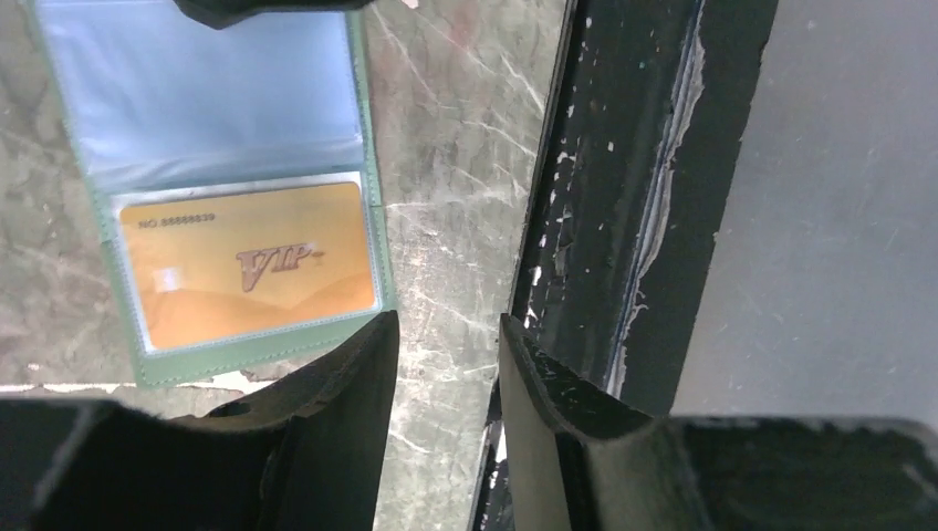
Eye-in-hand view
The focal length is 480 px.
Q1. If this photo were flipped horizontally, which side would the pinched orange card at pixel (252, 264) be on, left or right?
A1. Right.

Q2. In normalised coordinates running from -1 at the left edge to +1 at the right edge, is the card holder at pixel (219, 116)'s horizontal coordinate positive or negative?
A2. Negative.

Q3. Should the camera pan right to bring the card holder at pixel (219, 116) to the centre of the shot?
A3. No.

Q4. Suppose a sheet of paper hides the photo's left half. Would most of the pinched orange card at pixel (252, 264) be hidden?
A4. Yes.

